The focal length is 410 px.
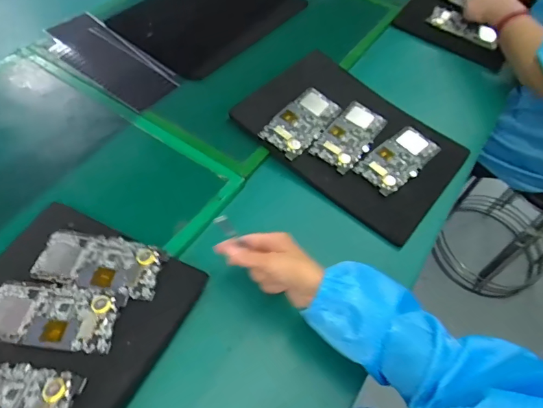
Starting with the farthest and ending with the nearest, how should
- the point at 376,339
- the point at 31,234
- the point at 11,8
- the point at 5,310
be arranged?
the point at 11,8 → the point at 31,234 → the point at 5,310 → the point at 376,339

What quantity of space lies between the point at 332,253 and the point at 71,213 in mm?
393

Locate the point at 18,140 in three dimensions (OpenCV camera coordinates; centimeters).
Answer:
(-40.1, -10.1, 65.7)

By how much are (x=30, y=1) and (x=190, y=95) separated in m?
1.201

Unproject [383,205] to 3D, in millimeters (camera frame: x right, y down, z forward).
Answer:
(170, 3, 628)

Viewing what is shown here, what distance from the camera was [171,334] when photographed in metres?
0.500

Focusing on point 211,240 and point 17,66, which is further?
point 17,66

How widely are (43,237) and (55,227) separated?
0.019m

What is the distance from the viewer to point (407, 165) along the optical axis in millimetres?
676

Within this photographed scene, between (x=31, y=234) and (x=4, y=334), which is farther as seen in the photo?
(x=31, y=234)

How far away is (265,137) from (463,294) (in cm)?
108.5

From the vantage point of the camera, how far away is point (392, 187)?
639 millimetres

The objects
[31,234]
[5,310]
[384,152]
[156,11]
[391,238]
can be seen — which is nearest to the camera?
[5,310]

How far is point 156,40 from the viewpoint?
2.724 ft

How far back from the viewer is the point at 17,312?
1.557ft

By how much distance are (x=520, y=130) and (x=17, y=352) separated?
3.494ft

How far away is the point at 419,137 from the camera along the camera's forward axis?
702 mm

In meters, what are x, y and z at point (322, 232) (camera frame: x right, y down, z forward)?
(0.082, 0.046, 0.668)

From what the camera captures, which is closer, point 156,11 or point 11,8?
point 156,11

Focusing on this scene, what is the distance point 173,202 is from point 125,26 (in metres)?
0.444

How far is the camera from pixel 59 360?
0.432m

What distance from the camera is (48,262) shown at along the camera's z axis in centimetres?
51.9

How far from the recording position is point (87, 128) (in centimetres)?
67.2
